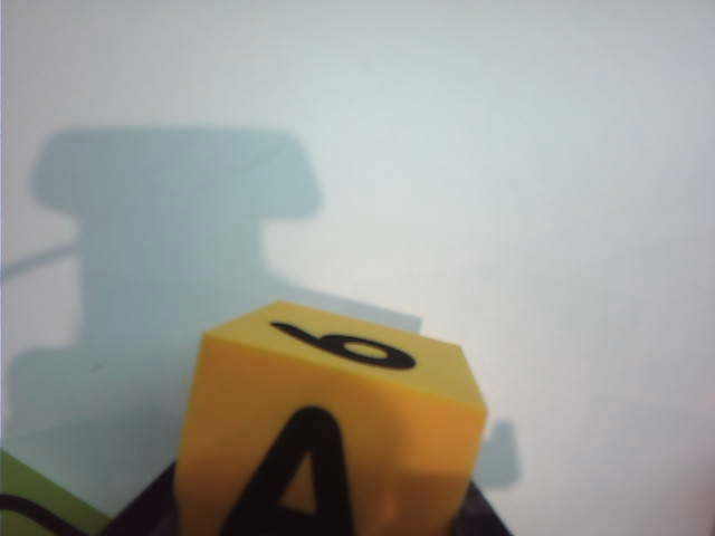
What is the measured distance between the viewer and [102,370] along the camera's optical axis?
15.4 cm

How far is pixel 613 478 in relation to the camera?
16.1cm

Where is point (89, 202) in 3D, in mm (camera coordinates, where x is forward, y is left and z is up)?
(158, 86, 21)

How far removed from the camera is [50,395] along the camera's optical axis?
152mm

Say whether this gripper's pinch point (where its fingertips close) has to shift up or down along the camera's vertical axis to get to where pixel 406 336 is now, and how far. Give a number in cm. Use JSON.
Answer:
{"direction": "up", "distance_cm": 2.0}

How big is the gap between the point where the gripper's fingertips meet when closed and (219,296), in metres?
0.079

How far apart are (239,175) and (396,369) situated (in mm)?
95

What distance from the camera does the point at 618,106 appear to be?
0.562 feet

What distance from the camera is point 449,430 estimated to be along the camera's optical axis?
0.276 feet

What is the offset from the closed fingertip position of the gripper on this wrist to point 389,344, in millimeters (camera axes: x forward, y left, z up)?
(21, -14, 21)

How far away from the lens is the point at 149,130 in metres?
0.161

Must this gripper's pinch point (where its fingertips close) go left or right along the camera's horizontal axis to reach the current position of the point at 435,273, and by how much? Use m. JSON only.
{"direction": "right", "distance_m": 0.031}

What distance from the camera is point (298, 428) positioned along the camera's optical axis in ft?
0.278

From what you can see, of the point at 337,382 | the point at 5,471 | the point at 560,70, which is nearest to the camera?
the point at 337,382

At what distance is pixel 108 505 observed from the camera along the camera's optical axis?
0.151 m

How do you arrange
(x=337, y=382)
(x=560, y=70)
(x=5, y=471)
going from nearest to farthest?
(x=337, y=382), (x=5, y=471), (x=560, y=70)

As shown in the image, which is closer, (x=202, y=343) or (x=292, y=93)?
(x=202, y=343)

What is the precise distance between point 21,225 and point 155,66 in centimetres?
6.4

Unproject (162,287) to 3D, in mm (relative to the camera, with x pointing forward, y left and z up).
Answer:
(157, 63, -6)

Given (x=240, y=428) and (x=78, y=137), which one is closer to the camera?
(x=240, y=428)

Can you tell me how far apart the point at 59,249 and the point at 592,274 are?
168 millimetres

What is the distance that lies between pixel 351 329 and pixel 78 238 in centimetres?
9.5

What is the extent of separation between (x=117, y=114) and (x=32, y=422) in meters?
0.097

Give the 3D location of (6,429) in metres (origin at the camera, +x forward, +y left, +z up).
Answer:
(0.151, 0.107, -0.048)

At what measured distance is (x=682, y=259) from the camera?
16.8cm

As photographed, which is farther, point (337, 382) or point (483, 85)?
point (483, 85)

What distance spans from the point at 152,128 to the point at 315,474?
0.124m
